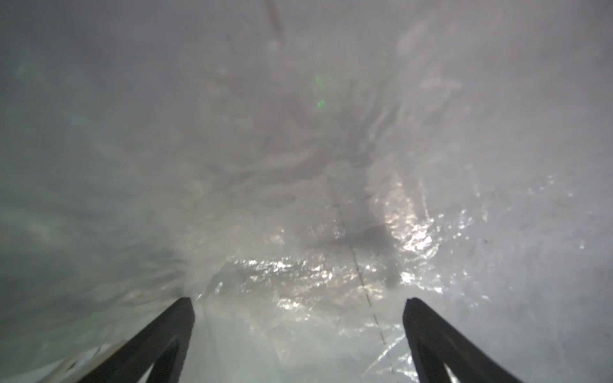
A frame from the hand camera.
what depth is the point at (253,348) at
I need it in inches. 5.0 in
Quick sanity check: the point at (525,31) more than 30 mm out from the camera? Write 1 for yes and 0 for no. 1
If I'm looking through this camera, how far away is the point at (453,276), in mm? 107 mm
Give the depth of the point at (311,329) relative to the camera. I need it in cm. 12.2 cm
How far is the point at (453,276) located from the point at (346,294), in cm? 5.4 cm
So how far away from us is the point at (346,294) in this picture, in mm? 111 mm
